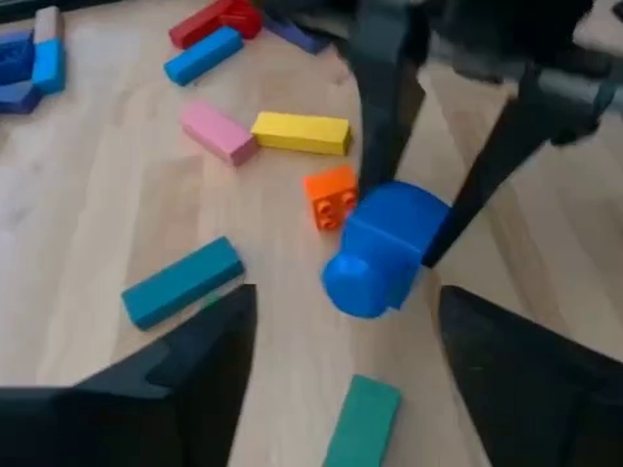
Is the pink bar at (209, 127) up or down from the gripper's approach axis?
Up.

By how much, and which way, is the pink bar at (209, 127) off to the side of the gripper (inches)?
Left by 3.5 inches.

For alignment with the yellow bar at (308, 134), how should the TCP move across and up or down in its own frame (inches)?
Left by 0.5 inches / up by 0.8 inches.

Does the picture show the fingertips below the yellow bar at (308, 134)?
Yes.

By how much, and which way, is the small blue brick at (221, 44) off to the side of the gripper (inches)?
Left by 3.7 inches.

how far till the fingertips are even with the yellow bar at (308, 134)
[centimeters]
21.7 centimeters.

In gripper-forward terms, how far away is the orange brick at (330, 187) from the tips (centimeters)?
15.4 centimeters.

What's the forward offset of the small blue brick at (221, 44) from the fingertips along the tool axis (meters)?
0.327 meters.

